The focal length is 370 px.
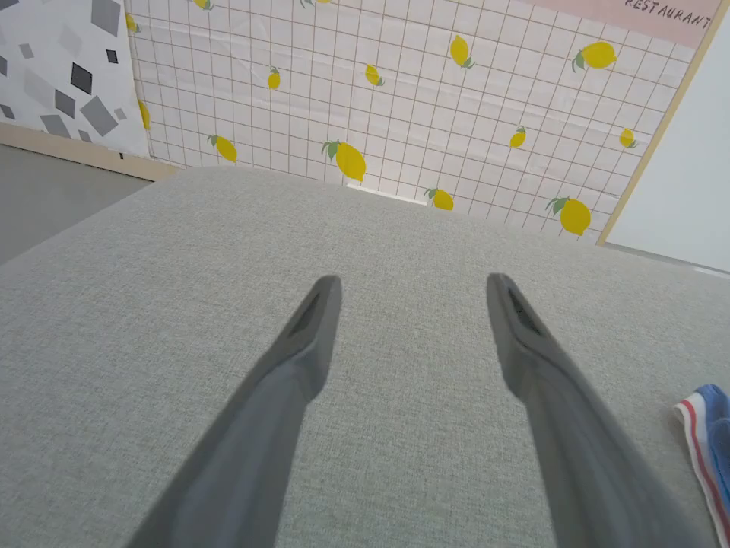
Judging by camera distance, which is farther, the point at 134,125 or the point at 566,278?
the point at 134,125

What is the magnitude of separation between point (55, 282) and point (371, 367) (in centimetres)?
23.4

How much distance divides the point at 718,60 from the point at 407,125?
759 mm

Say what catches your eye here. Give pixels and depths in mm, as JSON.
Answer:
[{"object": "lemon-print grid panel", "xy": [407, 99], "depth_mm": 838}]

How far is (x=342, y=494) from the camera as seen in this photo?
0.177 m

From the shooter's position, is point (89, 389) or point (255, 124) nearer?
point (89, 389)

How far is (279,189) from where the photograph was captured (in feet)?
1.413

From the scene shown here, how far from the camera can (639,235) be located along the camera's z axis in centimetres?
104.2

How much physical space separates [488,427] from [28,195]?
1328 millimetres

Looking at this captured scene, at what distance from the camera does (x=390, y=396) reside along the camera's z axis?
21.6 cm

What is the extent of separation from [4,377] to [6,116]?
1.399 metres

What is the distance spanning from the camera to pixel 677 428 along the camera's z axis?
0.700 ft

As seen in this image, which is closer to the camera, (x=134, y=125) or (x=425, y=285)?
(x=425, y=285)

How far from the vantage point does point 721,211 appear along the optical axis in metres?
0.945

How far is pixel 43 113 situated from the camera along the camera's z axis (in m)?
1.106

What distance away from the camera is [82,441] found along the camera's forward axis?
0.615 ft

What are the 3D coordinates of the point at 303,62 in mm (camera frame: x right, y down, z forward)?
(-140, -489, 845)

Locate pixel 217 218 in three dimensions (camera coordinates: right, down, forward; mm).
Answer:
(-138, -53, 360)
